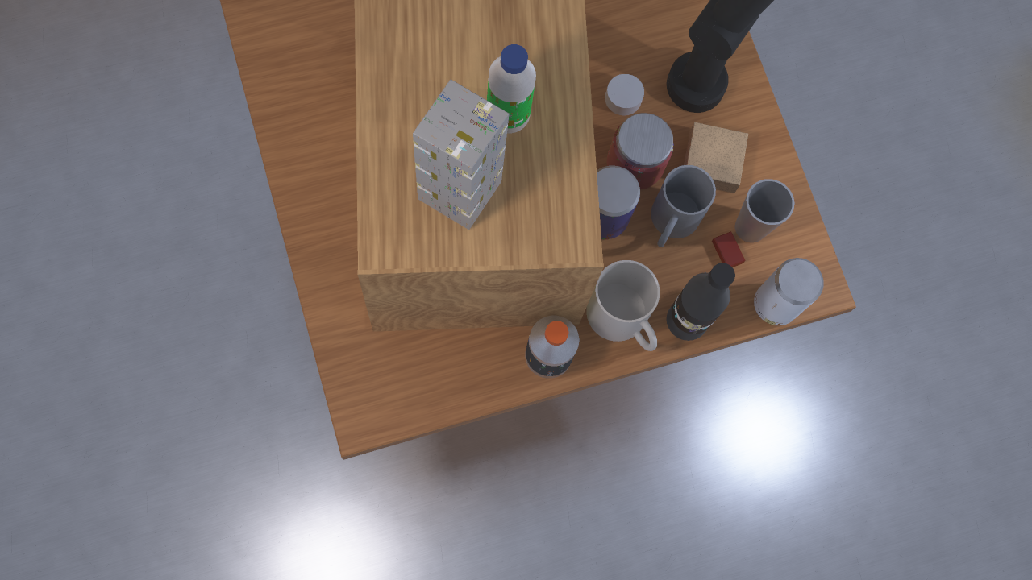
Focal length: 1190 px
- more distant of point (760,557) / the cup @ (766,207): point (760,557)
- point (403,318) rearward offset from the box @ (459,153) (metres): 0.38
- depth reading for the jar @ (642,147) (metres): 1.65
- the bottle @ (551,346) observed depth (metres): 1.54
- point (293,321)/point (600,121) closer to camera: point (600,121)
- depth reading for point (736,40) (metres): 1.57
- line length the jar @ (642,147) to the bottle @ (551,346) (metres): 0.32
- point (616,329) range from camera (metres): 1.61
